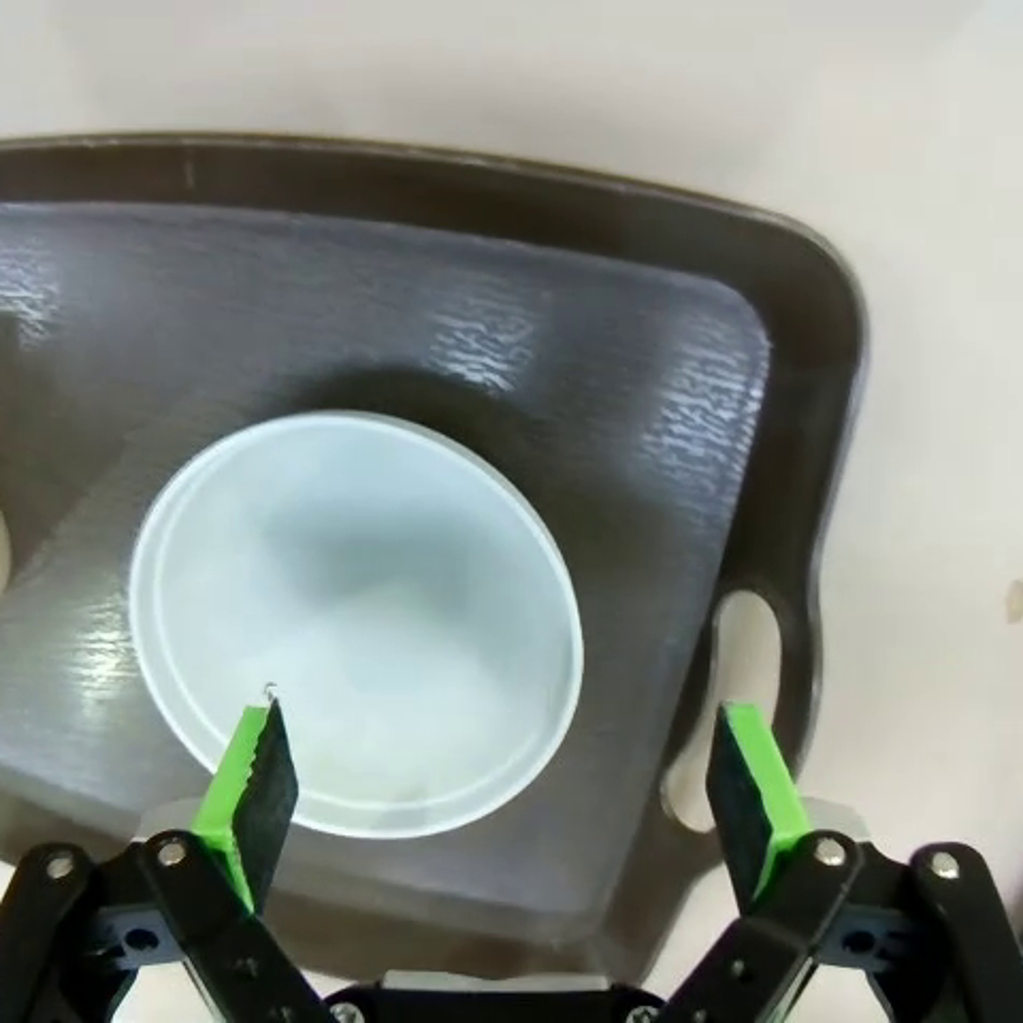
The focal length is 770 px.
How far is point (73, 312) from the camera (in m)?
0.22
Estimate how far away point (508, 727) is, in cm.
20.4
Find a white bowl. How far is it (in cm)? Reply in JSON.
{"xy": [356, 619], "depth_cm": 23.1}
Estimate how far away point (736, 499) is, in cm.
21.8
